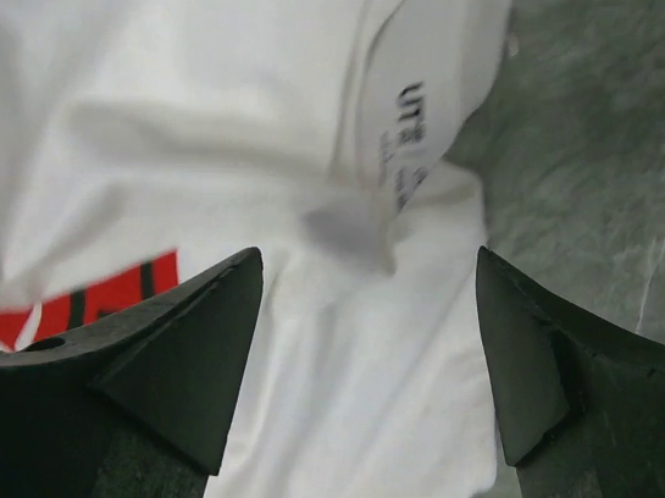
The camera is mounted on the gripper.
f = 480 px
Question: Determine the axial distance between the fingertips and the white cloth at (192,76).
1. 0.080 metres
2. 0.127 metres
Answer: 1

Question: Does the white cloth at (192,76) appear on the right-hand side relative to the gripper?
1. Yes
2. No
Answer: 2

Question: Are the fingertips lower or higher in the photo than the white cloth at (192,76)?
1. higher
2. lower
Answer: 2

